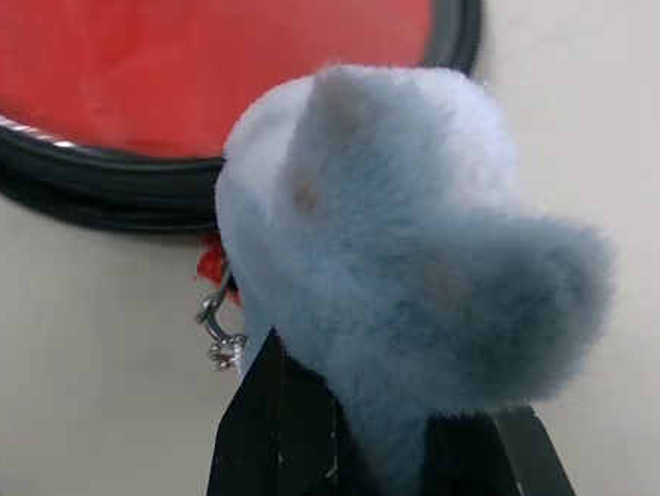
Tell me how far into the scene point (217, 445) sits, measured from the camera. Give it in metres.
0.061
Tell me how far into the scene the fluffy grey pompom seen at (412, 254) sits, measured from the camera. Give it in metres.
0.058
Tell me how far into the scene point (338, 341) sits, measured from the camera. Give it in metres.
0.063
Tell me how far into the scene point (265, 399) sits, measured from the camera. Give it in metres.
0.066
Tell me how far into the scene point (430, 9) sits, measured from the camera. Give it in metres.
0.186
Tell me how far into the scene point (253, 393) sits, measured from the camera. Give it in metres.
0.067
